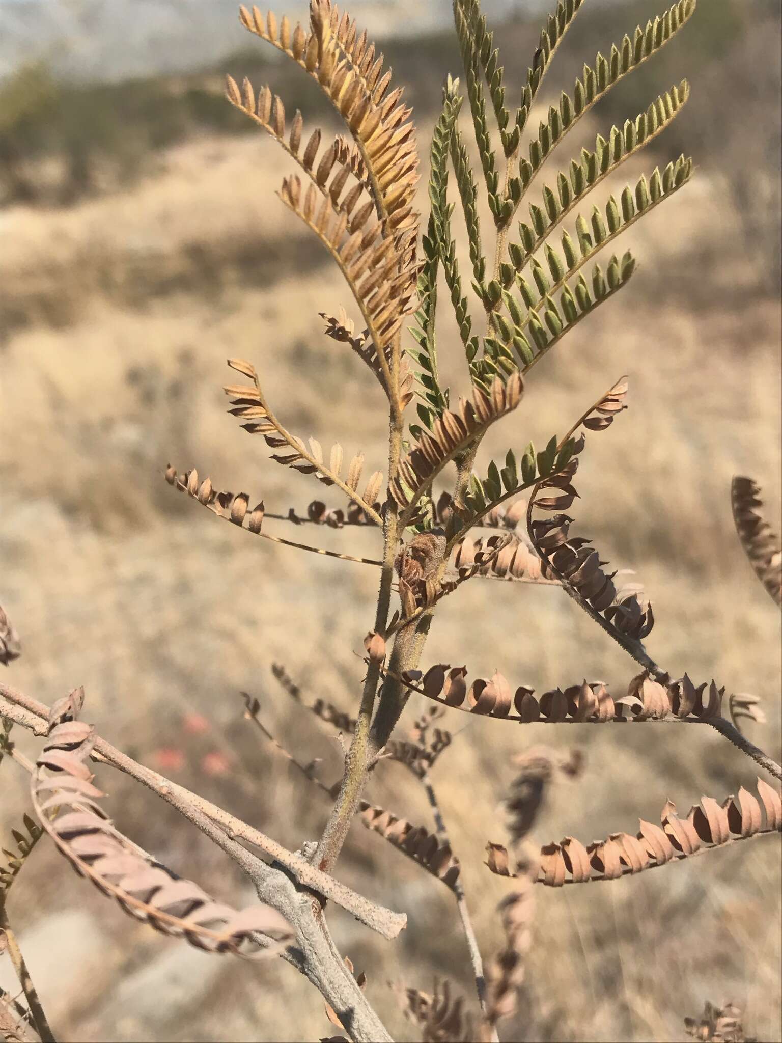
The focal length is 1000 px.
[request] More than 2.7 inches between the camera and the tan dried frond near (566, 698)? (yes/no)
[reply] Yes
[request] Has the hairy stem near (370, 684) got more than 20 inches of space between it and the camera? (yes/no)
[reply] No
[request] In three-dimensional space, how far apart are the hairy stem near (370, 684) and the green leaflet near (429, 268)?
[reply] 2.9 inches
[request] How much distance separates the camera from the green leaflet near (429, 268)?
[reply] 7.0 inches
